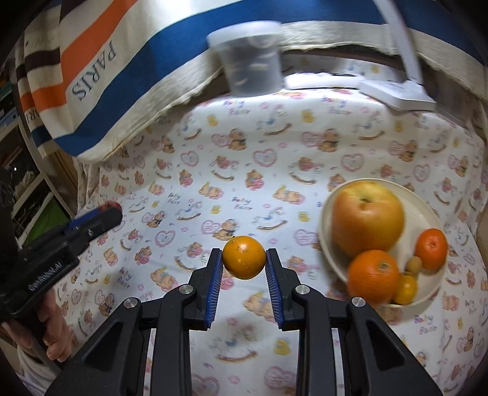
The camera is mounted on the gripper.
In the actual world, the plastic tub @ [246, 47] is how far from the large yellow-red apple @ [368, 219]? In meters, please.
0.237

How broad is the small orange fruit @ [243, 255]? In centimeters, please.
2.9

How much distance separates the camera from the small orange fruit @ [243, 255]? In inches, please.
4.4

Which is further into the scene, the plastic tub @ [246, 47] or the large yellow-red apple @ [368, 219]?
plastic tub

